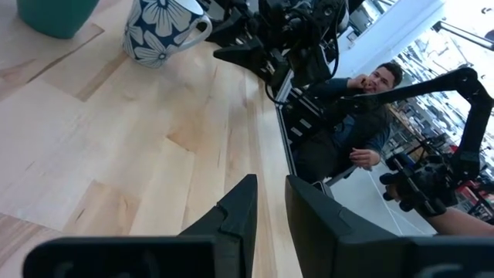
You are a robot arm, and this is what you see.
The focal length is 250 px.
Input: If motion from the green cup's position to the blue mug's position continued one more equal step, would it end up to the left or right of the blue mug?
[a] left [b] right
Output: b
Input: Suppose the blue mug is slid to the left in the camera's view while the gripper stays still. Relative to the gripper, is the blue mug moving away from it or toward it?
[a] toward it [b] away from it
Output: b
